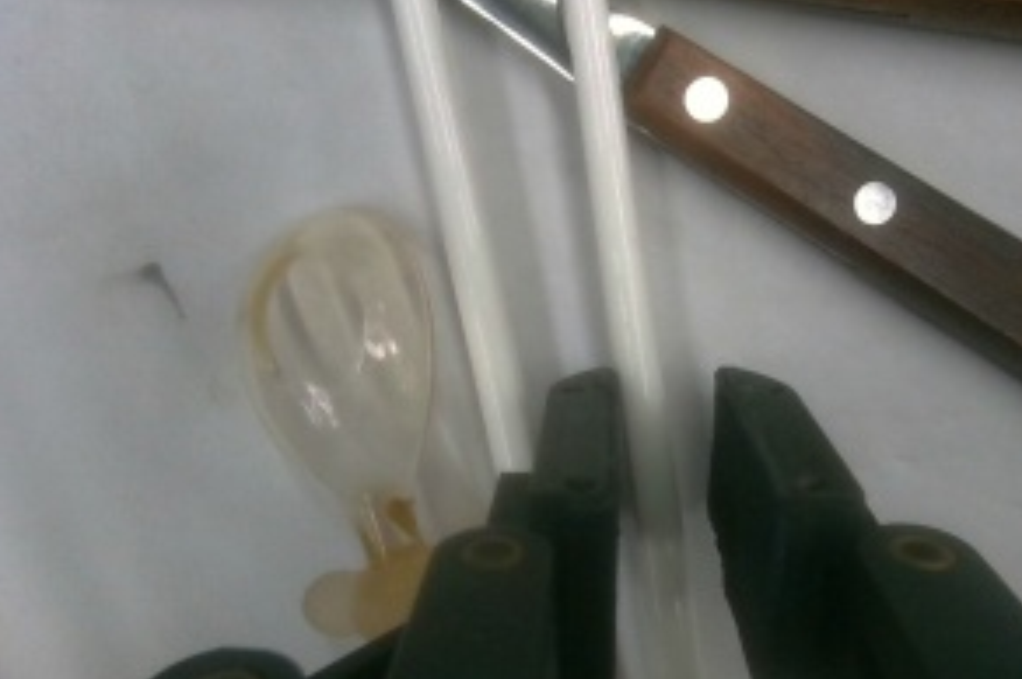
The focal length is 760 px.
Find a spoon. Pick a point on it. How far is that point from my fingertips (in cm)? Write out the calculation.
Where the fingertips would meet: pixel (656, 437), depth ≈ 11.2 cm
Spoon: pixel (337, 327), depth ≈ 11.2 cm
Ahead = object depth - fingertip depth = 11.2 - 11.2 = 0.0 cm
Right of the fingertips ≈ -4.7 cm
Down from the fingertips ≈ -1.6 cm
Distance = sqrt(ahead^2 + right^2 + down^2) = sqrt(0.0^2 + (-4.7)^2 + (-1.6)^2) = 5.0 cm
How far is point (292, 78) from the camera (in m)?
0.11
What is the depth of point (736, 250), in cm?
11.3
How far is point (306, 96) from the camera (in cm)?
11.0
